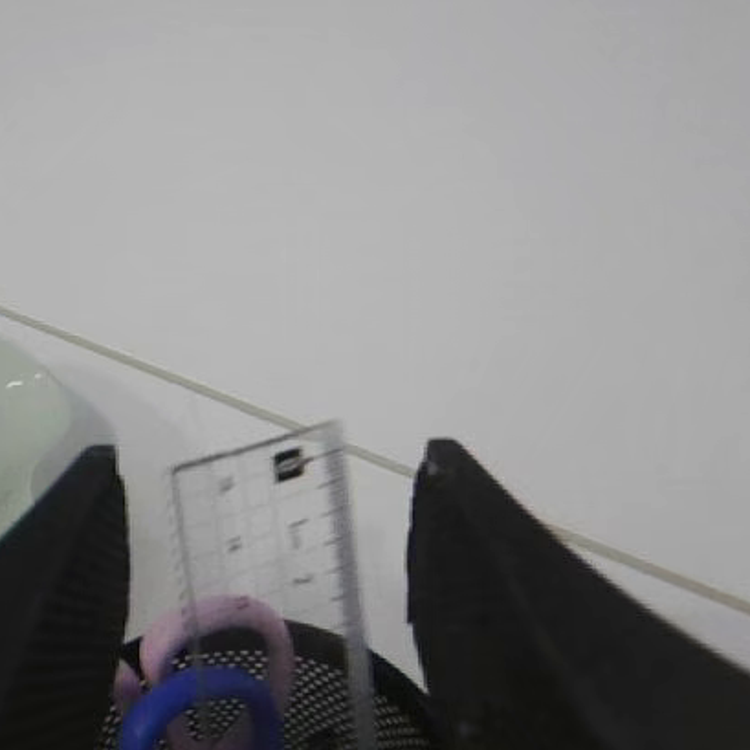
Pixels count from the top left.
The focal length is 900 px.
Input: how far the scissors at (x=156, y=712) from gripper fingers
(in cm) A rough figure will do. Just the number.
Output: 5
